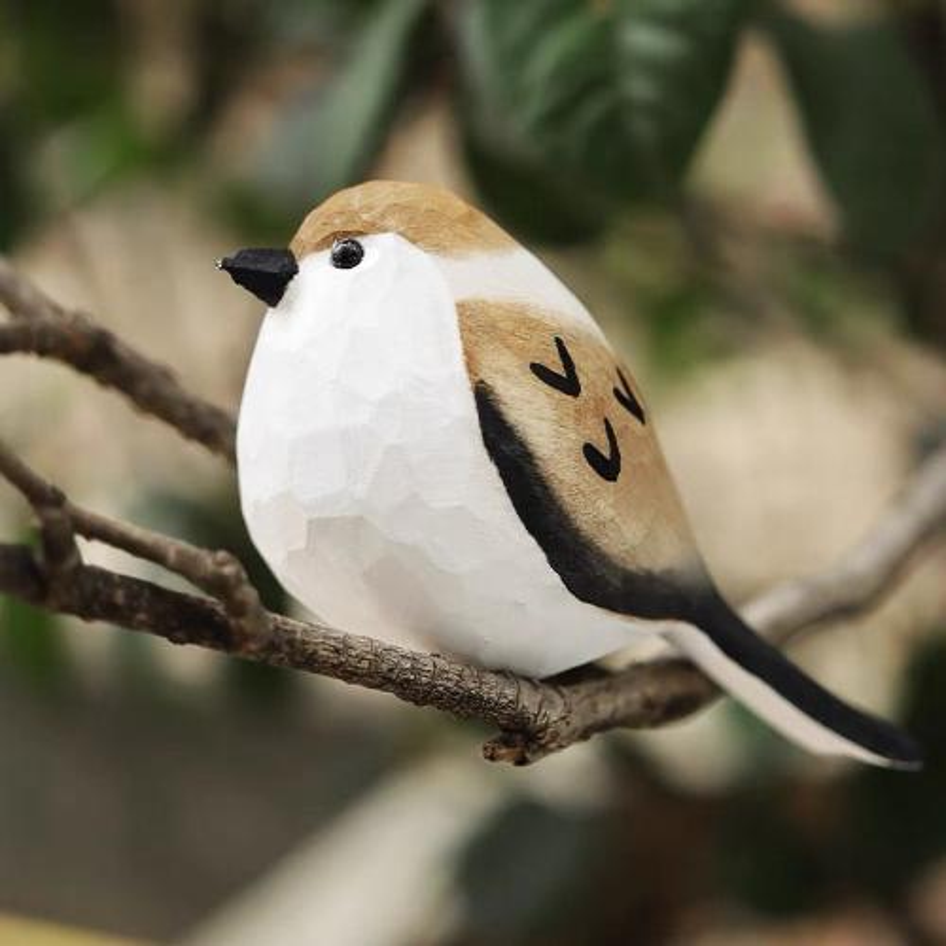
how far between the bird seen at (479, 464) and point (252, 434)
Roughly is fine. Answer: About 1 inch
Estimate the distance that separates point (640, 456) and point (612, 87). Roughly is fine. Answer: About 4 inches
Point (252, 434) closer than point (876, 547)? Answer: Yes
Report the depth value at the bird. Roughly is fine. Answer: About 10 inches
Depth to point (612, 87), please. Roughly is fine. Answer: About 14 inches
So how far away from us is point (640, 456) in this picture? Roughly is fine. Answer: About 11 inches
